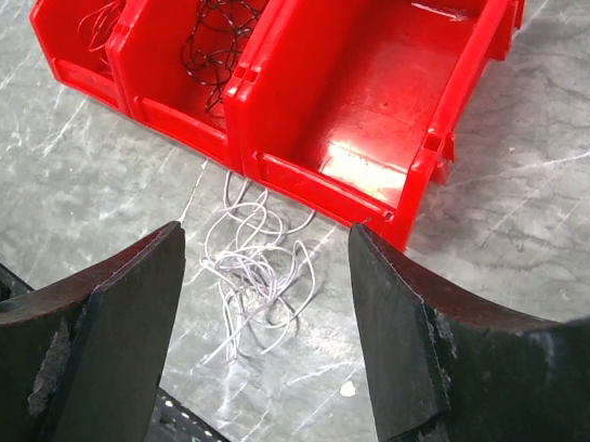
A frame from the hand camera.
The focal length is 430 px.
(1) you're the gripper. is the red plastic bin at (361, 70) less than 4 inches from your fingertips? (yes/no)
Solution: No
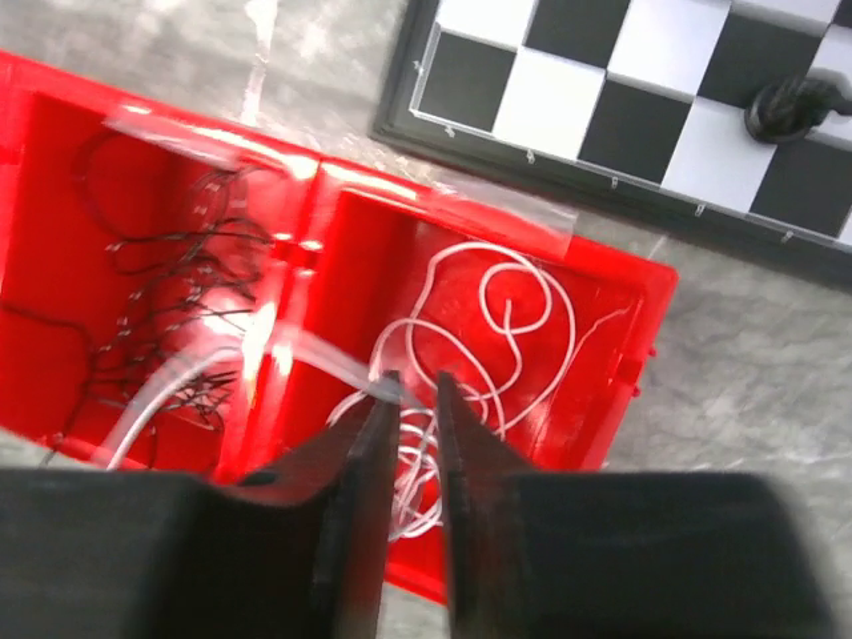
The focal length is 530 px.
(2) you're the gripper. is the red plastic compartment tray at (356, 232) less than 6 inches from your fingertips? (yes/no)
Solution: Yes
